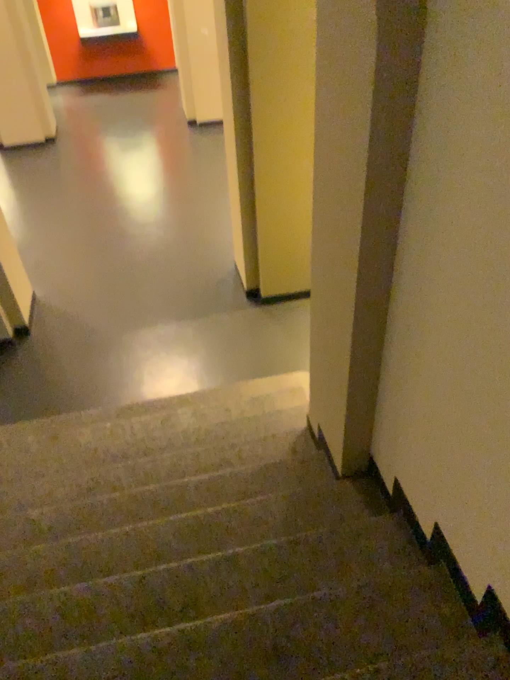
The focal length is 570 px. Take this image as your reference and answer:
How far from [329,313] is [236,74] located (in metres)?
2.41

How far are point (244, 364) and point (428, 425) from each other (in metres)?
2.75

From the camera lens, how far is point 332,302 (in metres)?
2.26

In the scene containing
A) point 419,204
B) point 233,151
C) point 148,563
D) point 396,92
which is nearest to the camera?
point 396,92

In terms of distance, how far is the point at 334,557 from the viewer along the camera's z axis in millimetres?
2123

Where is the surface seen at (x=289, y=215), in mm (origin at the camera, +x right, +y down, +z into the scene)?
(290, -953, 4594)

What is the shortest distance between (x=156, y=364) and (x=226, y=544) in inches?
96.4

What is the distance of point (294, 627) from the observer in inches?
71.2

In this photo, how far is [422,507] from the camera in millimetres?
2041

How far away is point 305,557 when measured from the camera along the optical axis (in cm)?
214

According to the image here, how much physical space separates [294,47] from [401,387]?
8.83 feet

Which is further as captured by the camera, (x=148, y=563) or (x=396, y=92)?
(x=148, y=563)

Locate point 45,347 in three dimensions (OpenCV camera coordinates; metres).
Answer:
(-1.76, 0.13, 4.79)

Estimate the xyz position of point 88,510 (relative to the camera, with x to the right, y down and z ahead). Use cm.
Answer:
(-79, 85, 271)

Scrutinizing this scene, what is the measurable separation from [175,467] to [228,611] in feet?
3.87

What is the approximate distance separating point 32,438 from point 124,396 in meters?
0.76

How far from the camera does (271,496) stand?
259 cm

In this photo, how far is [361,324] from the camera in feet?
6.87

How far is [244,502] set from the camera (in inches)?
101

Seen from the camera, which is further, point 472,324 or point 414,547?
point 414,547

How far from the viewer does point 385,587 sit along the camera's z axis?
193 centimetres

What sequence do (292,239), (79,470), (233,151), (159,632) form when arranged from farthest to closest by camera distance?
(292,239)
(233,151)
(79,470)
(159,632)
